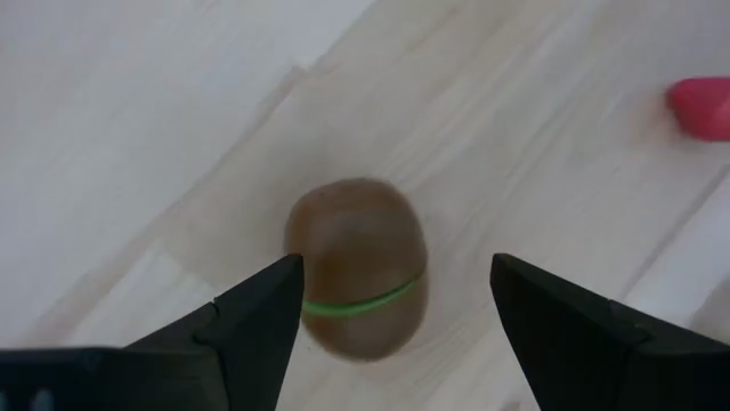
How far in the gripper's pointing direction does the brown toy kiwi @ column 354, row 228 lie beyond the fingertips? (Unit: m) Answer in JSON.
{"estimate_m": 0.016}
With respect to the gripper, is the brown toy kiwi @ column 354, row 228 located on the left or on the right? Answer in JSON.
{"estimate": "left"}
